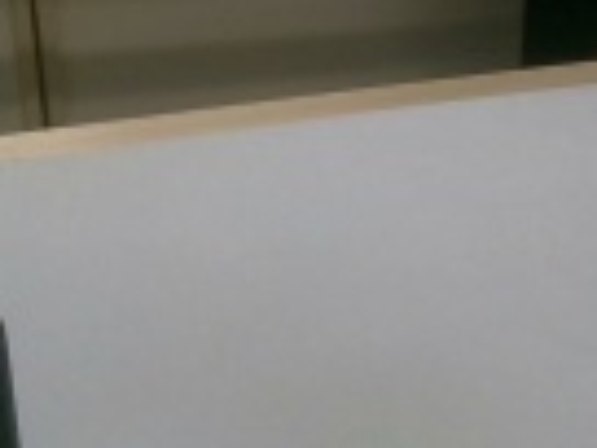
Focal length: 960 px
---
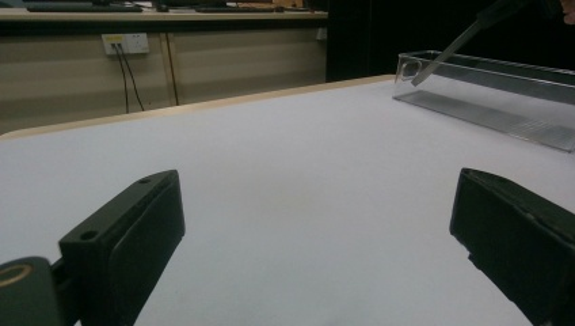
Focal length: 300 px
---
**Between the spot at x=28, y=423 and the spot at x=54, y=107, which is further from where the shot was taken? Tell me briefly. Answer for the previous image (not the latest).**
The spot at x=54, y=107 lies farther out.

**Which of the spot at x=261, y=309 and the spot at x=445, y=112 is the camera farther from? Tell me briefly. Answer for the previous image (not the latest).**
The spot at x=445, y=112 is the more distant one.

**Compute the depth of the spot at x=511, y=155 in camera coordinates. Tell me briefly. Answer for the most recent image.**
Roughly 0.334m from the viewpoint.

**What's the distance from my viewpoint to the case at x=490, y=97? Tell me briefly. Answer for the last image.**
Looks like 0.391m.

